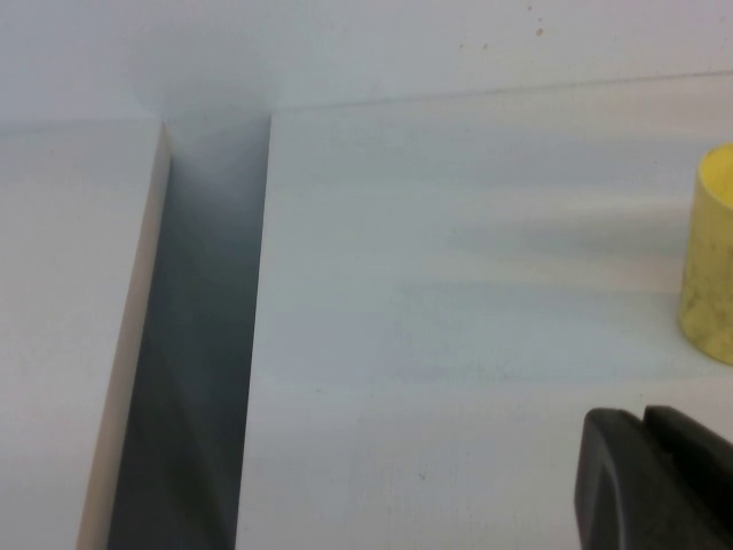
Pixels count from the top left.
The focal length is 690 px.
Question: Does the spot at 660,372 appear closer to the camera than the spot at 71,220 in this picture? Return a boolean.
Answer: True

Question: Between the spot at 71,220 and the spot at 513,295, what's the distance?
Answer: 292 mm

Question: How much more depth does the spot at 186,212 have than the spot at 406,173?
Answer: 130 mm

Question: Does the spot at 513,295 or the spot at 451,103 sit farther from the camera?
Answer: The spot at 451,103

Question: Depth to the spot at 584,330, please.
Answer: 339 mm

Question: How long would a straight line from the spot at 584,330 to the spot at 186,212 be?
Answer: 374 mm

